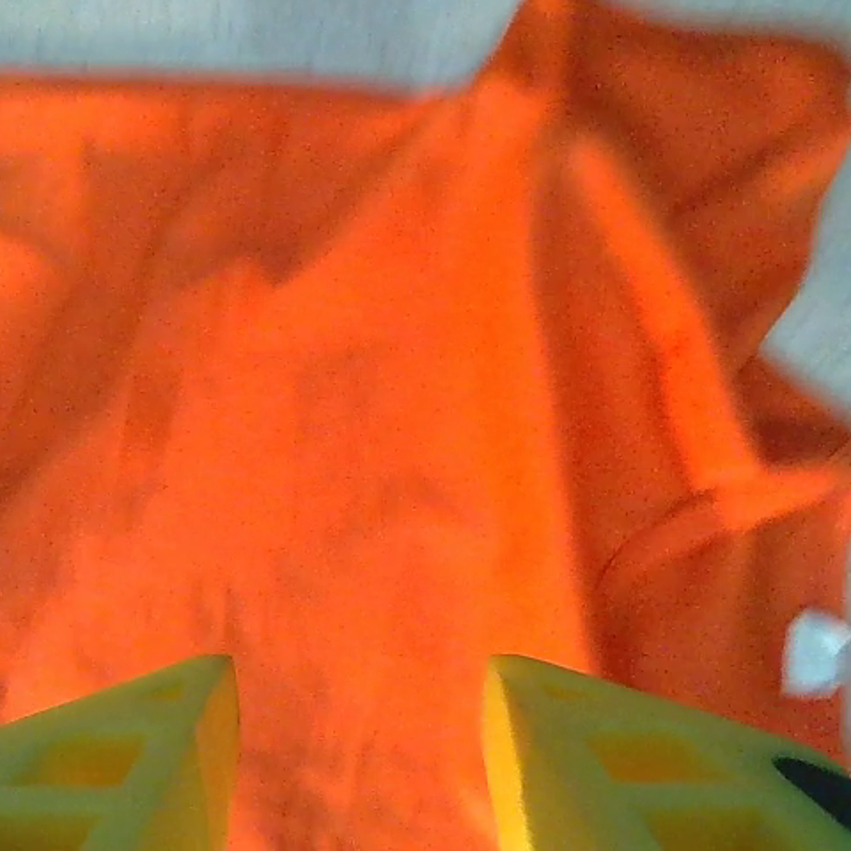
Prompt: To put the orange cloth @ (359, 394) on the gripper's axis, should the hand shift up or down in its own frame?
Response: down

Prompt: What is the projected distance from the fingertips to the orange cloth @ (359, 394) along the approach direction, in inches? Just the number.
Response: 9

